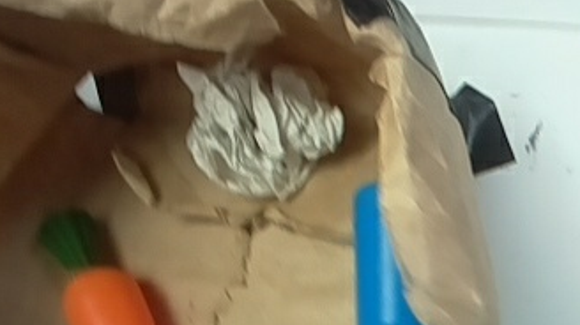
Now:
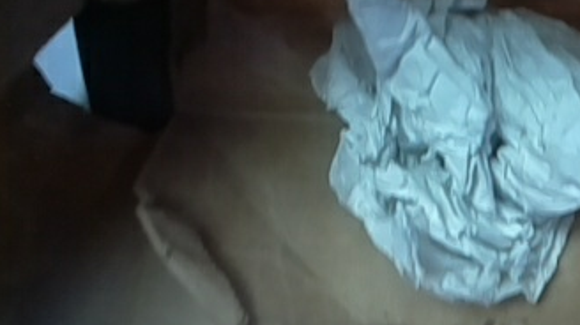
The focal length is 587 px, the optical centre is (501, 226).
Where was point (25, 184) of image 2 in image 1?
[72, 142]
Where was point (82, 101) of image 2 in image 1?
[98, 106]
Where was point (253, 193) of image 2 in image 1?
[168, 148]
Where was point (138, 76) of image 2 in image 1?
[121, 95]
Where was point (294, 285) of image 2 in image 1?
[179, 188]
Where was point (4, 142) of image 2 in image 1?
[63, 124]
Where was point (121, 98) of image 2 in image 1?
[114, 105]
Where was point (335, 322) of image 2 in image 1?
[194, 204]
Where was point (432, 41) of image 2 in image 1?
[211, 86]
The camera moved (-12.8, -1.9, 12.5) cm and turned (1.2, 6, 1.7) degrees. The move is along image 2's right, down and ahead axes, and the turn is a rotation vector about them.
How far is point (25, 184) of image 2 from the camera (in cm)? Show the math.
In image 1: (72, 142)
Lens distortion: too large to triangulate
Depth by eye: about 10.8 cm
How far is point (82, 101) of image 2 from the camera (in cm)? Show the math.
In image 1: (98, 106)
Lens distortion: too large to triangulate
Depth by eye: about 11.6 cm
